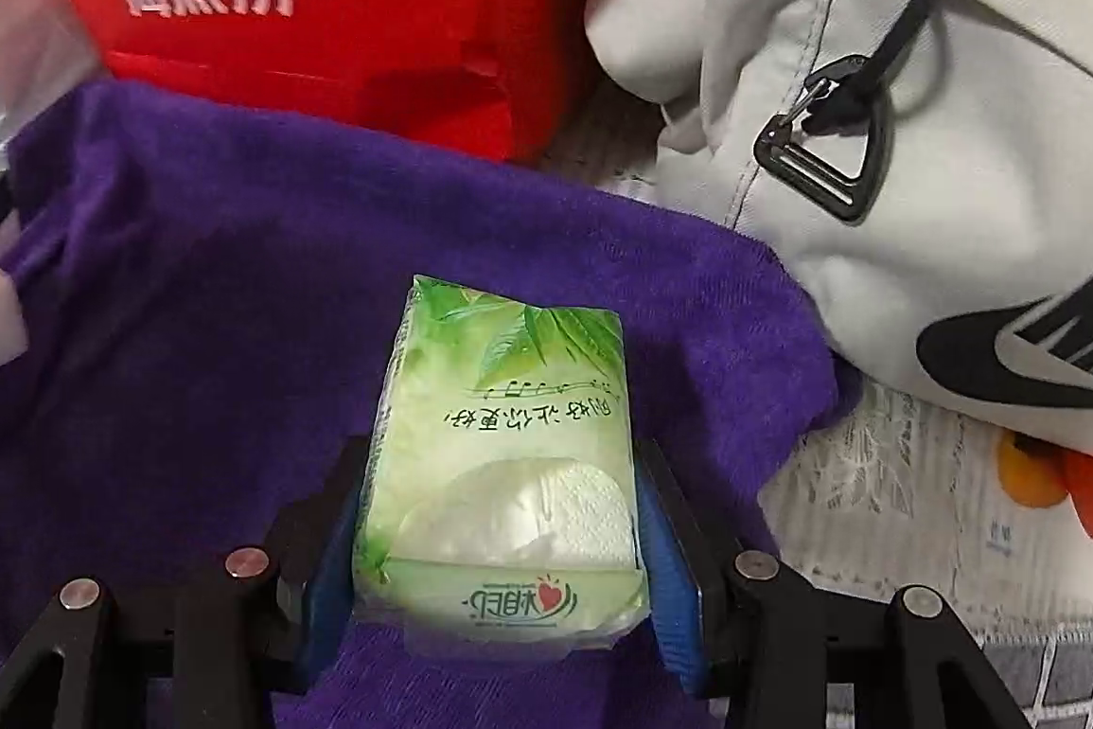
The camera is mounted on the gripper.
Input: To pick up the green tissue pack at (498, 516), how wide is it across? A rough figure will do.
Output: 0.05 m
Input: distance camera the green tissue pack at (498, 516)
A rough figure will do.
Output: 0.09 m
